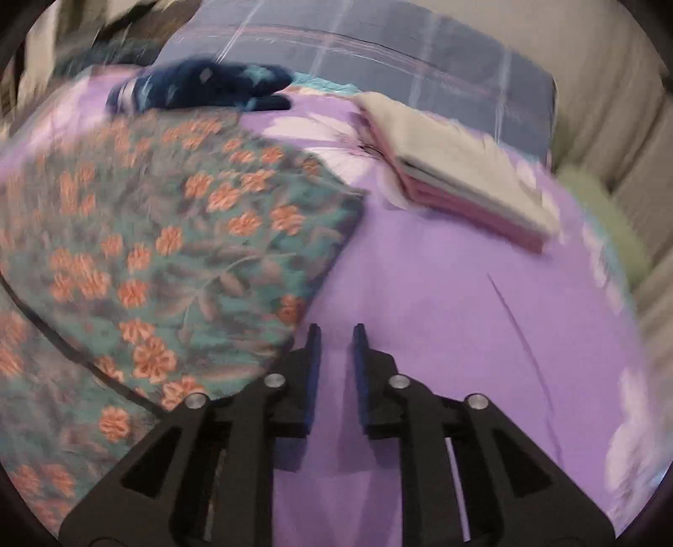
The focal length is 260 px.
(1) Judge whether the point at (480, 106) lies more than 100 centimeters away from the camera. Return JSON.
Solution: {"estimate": false}
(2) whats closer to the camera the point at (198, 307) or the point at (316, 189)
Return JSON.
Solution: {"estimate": "point at (198, 307)"}
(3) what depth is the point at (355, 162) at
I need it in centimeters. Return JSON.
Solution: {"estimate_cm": 20.2}
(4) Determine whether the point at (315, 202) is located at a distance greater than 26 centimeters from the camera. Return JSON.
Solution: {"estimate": false}
